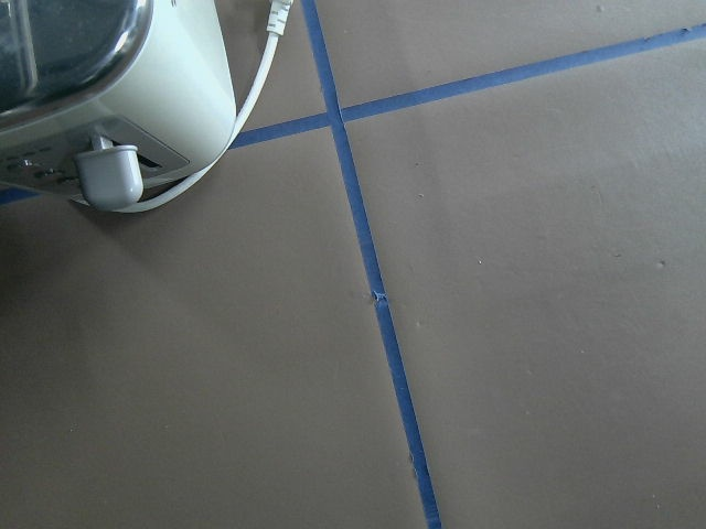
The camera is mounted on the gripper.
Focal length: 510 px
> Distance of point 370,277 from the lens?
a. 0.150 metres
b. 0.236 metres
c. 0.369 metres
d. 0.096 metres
c
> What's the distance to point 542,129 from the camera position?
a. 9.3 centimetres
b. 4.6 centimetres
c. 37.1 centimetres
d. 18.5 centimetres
c
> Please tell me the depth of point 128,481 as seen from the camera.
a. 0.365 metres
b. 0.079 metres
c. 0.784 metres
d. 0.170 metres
a
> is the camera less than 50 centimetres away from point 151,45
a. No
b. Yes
b
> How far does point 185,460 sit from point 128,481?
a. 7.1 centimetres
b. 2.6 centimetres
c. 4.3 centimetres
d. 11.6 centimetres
c
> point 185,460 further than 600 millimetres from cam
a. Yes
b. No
b
